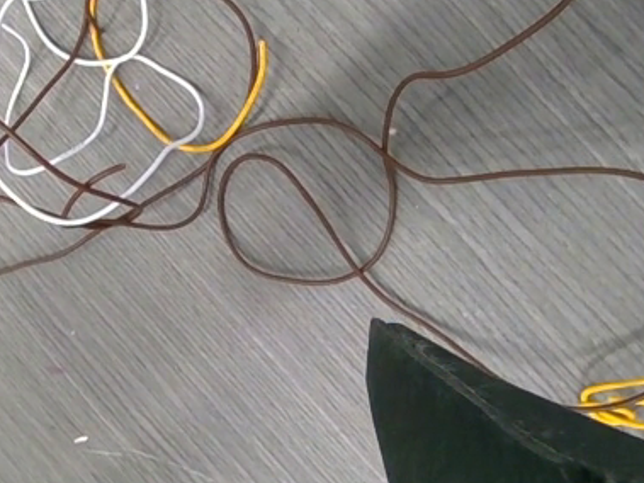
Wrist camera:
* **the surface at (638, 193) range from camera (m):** 0.242
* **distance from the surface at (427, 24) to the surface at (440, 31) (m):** 0.005
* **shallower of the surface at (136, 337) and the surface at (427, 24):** surface at (427, 24)
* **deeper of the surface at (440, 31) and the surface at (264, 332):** surface at (264, 332)
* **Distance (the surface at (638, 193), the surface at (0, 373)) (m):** 0.265
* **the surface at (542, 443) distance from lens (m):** 0.091
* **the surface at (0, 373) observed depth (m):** 0.321
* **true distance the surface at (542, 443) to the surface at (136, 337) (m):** 0.232
